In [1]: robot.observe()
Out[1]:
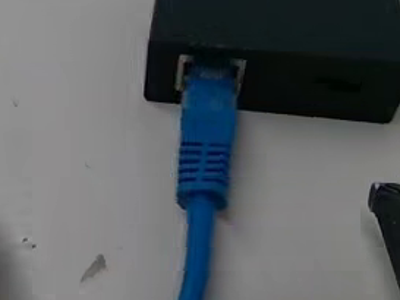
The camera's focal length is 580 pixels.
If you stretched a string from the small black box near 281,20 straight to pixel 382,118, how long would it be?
3.2 centimeters.
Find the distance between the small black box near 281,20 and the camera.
13.1 centimeters.
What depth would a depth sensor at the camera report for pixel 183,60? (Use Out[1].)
12.7 centimeters.
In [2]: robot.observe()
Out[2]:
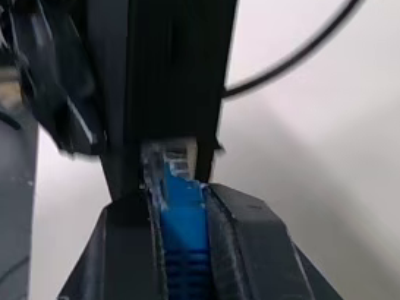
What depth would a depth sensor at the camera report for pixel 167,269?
8.2 centimeters.
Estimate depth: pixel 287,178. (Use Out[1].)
12.7 centimeters.
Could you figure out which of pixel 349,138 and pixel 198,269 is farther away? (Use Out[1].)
Pixel 349,138.
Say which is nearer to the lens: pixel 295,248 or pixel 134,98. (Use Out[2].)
Pixel 295,248.
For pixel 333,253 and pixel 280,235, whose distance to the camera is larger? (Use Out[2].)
Pixel 333,253.
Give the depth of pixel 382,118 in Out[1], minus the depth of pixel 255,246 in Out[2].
6.4 centimeters.
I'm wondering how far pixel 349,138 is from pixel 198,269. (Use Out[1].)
5.2 centimeters.
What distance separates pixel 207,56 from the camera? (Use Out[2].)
10.4 centimeters.
